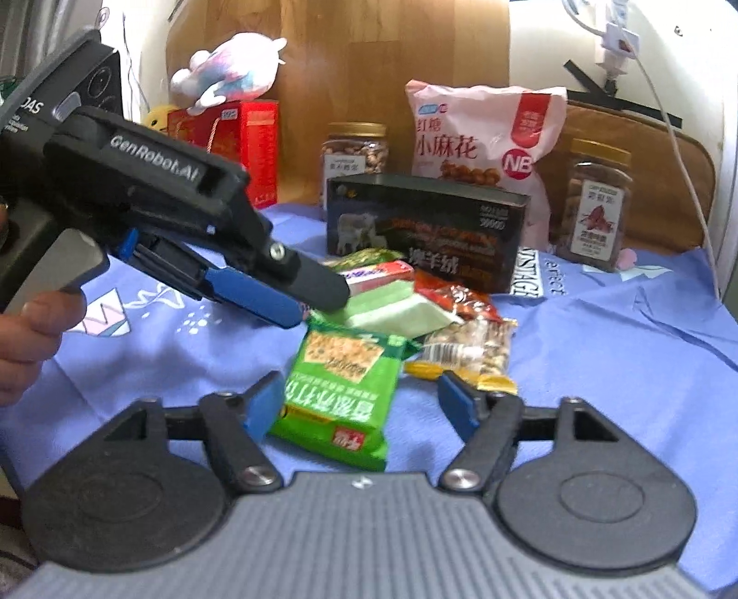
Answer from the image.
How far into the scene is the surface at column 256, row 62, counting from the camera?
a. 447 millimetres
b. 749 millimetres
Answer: a
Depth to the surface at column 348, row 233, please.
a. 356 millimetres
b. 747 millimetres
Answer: a
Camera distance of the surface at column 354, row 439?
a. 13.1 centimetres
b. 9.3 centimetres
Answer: a
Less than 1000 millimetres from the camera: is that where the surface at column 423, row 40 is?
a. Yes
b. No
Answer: a
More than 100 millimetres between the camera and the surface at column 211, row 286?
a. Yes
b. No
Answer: a
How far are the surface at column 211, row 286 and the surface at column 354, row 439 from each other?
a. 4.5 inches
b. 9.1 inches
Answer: a
